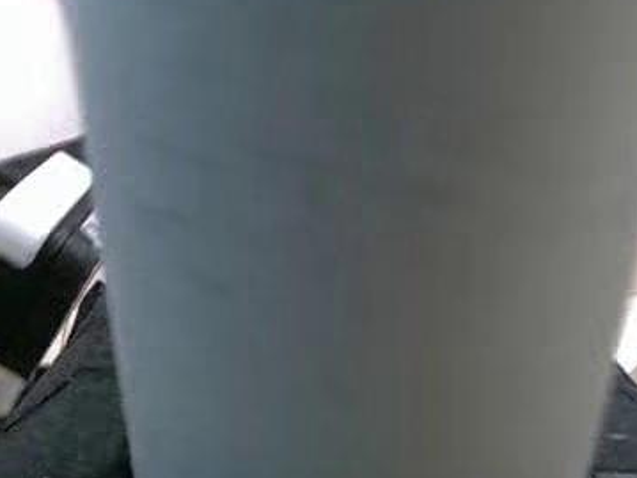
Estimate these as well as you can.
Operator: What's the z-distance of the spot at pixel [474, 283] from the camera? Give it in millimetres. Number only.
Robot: 53
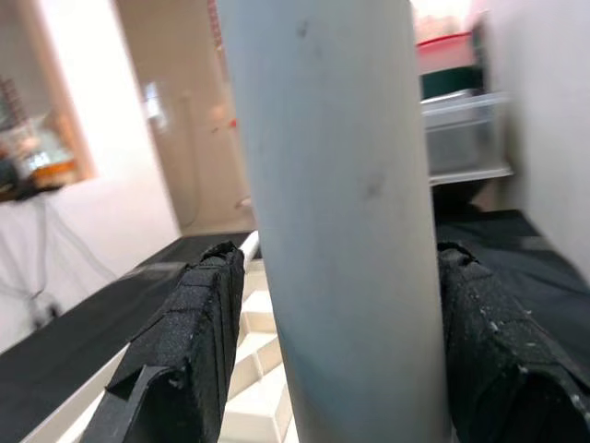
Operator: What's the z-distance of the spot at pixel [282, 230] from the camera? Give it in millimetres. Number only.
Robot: 70
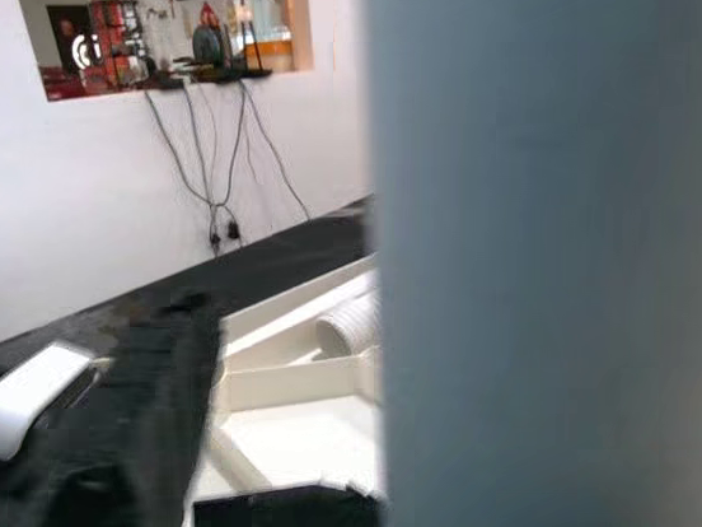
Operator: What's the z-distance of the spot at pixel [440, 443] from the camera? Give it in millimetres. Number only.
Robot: 61
